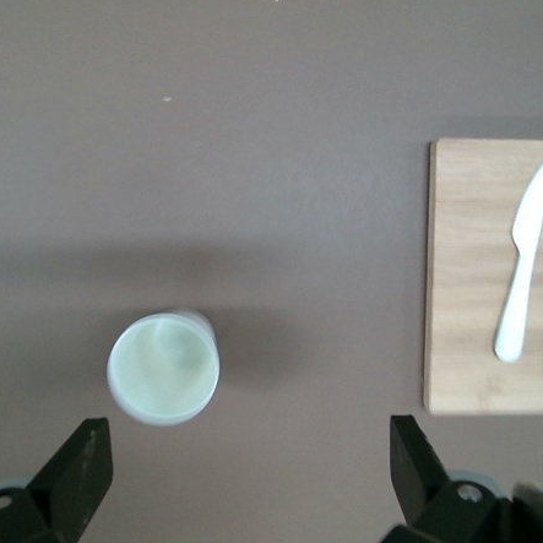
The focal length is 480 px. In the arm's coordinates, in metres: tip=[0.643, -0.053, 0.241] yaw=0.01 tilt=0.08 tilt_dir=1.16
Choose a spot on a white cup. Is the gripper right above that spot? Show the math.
White cup: pixel (151, 395)
Going straight down, the gripper lands at: (257, 307)
Offset right in the picture ≈ -0.078 m
Offset up in the picture ≈ -0.052 m
Picture right, in the arm's axes = (cos(yaw), sin(yaw)) = (cos(0.01), sin(0.01)) = (1.000, 0.010)
Picture up, in the arm's axes = (-sin(yaw), cos(yaw)) = (-0.010, 1.000)
Move = offset right * picture right + offset up * picture up = -0.078 * (1.000, 0.010) + (-0.052) * (-0.010, 1.000) = (-0.077, -0.053) m
Goal = tip + move = (0.643, -0.053) + (-0.077, -0.053) = (0.566, -0.106) m
Length of the move = sqrt((-0.077)^2 + (-0.053)^2) = 0.093 m
Lined up (within 0.02 m)? 0.093 >= 0.02, so no
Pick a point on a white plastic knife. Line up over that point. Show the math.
White plastic knife: pixel (530, 215)
Going straight down, the gripper lands at: (257, 307)
Offset right in the picture ≈ 0.234 m
Offset up in the picture ≈ 0.076 m
Picture right, in the arm's axes = (cos(yaw), sin(yaw)) = (cos(0.01), sin(0.01)) = (1.000, 0.010)
Picture up, in the arm's axes = (-sin(yaw), cos(yaw)) = (-0.010, 1.000)
Move = offset right * picture right + offset up * picture up = 0.234 * (1.000, 0.010) + 0.076 * (-0.010, 1.000) = (0.233, 0.078) m
Goal = tip + move = (0.643, -0.053) + (0.233, 0.078) = (0.876, 0.025) m
Length of the move = sqrt(0.233^2 + 0.078^2) = 0.246 m
Lined up before moving (within 0.02 m)? 0.246 >= 0.02, so no
